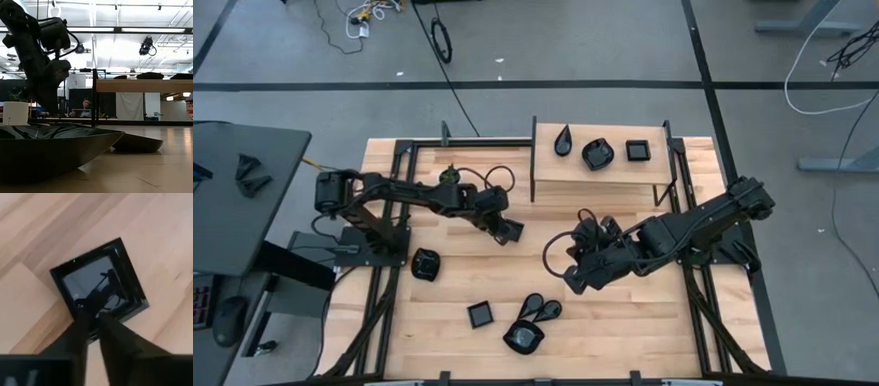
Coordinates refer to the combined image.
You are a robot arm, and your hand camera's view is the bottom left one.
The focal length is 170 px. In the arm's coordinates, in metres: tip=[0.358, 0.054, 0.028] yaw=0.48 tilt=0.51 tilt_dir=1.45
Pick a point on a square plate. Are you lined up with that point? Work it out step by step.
Square plate: pixel (98, 281)
Spot straight below the gripper: (78, 316)
Offset right in the image ≈ 0.011 m
Offset up in the image ≈ 0.027 m
Image right, in the arm's axes = (cos(yaw), sin(yaw)) = (cos(0.48), sin(0.48)) = (0.887, 0.462)
Image up, in the arm's axes = (-sin(yaw), cos(yaw)) = (-0.462, 0.887)
Move = offset right · image right + offset up · image up = 0.011 · (0.887, 0.462) + 0.027 · (-0.462, 0.887) = (-0.003, 0.029) m
Target = tip + move = (0.358, 0.054) + (-0.003, 0.029) = (0.355, 0.083) m
Distance to move = √((-0.003)² + 0.029²) = 0.029 m
Lined up (within 0.02 m)? 0.029 ≥ 0.02, so no
